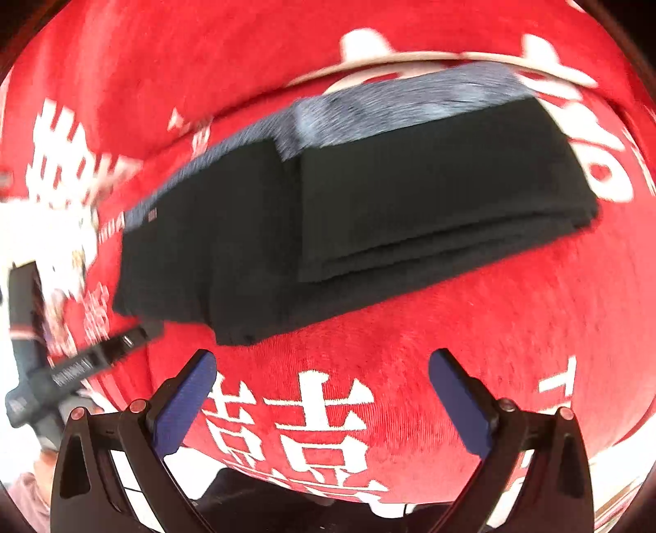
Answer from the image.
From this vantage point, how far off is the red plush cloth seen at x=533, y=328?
5.2 in.

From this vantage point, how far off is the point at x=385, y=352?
6.6 in.

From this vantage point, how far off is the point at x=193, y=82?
7.3 in.

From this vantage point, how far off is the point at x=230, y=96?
8.8 in.

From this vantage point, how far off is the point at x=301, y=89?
8.8 in.

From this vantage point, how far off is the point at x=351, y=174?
6.0 in.

